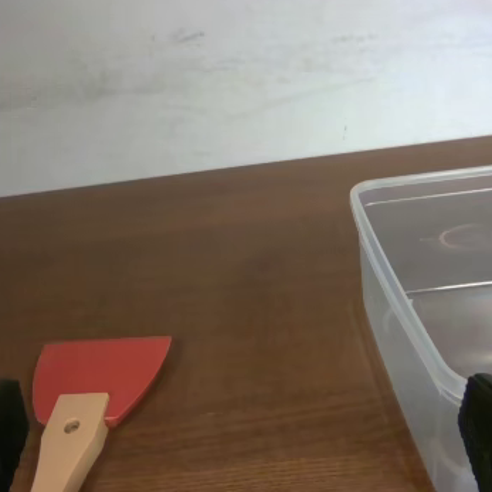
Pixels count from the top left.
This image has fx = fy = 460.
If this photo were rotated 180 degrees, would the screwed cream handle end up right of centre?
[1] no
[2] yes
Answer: [2] yes
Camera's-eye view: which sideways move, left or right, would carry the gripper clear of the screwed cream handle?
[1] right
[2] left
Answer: [1] right
